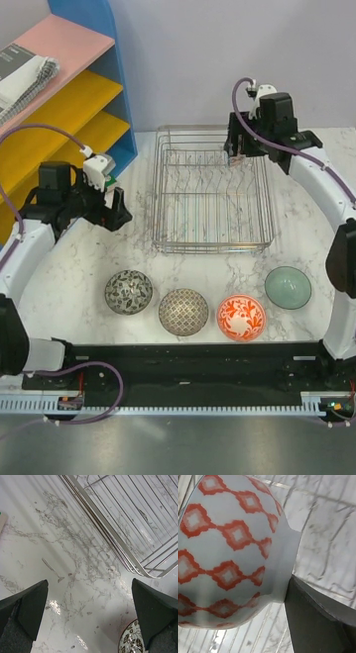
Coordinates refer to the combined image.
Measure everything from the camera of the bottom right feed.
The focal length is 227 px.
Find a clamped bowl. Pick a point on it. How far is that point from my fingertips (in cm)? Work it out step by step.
Where the fingertips would meet: pixel (231, 578), depth ≈ 14.9 cm
Clamped bowl: pixel (224, 547), depth ≈ 10.7 cm
Forward = object depth - fingertip depth = 10.7 - 14.9 = -4.2 cm
Right of the fingertips ≈ -0.3 cm
Down from the fingertips ≈ -2.1 cm
Total distance = sqrt(forward^2 + right^2 + down^2) = sqrt((-4.2)^2 + (-0.3)^2 + (-2.1)^2) = 4.7 cm
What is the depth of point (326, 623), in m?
0.081
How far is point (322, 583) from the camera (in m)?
0.304
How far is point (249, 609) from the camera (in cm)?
12.2
